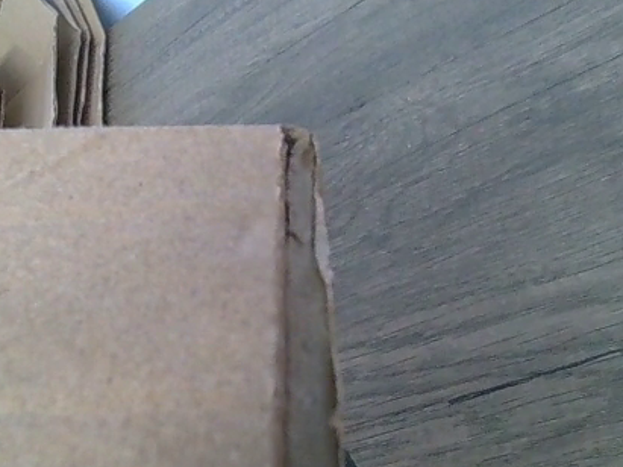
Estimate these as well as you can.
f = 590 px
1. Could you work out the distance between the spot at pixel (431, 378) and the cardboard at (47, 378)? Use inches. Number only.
7.1
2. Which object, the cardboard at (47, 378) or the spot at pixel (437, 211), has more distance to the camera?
spot at pixel (437, 211)
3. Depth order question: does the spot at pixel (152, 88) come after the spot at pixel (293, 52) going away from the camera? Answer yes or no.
Yes
